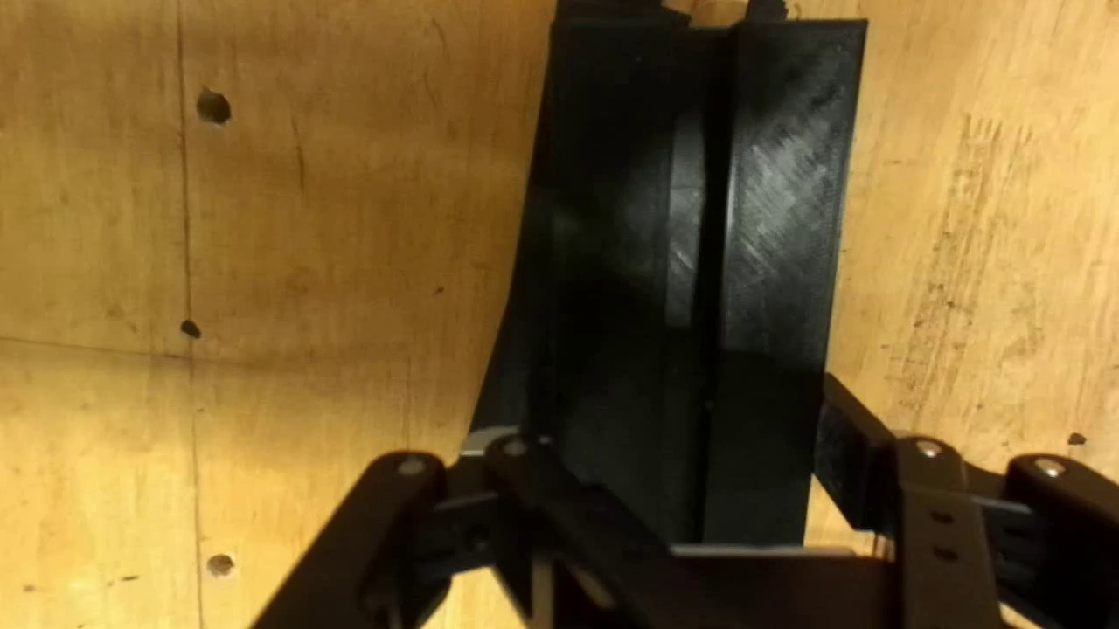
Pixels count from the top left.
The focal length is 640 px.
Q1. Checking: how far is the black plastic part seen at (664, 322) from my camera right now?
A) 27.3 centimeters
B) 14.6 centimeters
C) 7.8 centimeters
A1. B

